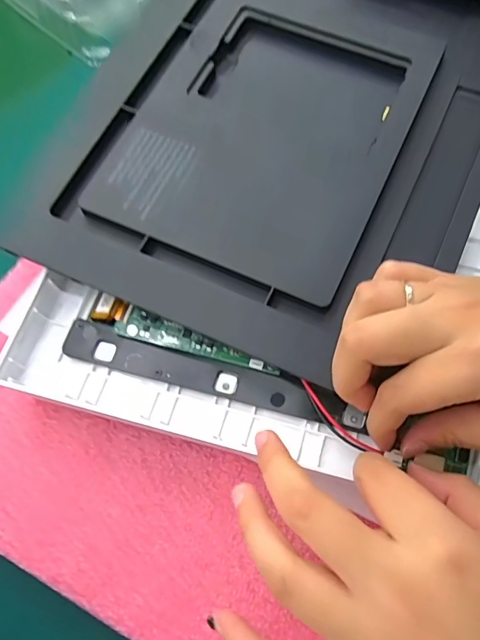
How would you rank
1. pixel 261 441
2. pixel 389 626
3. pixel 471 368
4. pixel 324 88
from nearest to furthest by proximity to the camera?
1. pixel 389 626
2. pixel 471 368
3. pixel 261 441
4. pixel 324 88

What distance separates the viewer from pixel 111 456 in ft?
0.817

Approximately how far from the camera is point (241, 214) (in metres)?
0.281

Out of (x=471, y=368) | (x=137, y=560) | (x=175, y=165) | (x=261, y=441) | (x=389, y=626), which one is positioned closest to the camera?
(x=389, y=626)

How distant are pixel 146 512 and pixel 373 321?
15.4 centimetres

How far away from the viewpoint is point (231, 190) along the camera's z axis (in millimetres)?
284

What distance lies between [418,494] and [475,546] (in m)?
0.026

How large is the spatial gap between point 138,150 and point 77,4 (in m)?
0.263

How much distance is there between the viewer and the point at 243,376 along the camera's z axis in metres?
0.243

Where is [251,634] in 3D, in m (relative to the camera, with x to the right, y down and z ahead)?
(0.004, 0.118, 0.154)

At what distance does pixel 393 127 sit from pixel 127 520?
0.911 feet

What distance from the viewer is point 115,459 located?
24.8 centimetres

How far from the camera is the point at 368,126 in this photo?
0.969 feet

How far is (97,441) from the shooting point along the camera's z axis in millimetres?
253

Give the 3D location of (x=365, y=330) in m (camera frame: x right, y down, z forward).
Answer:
(0.053, 0.006, 0.185)

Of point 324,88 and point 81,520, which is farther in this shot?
point 324,88

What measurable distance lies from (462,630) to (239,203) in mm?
239

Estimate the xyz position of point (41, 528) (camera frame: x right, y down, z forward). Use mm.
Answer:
(-103, 111, 234)

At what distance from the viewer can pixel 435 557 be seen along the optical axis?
0.438 feet

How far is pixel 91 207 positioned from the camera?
0.272 meters

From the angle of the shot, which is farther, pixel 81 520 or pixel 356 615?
pixel 81 520

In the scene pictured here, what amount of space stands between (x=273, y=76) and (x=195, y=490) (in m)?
0.267

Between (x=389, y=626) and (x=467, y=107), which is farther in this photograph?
(x=467, y=107)
